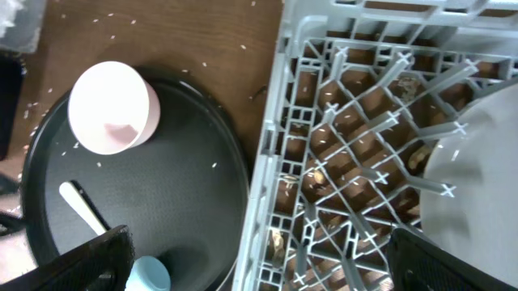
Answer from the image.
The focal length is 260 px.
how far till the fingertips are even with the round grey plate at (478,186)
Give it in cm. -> 13.1
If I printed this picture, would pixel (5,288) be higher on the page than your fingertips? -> no
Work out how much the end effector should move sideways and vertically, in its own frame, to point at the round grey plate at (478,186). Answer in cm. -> right by 20.3 / down by 6.2
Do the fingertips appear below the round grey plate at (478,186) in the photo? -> yes
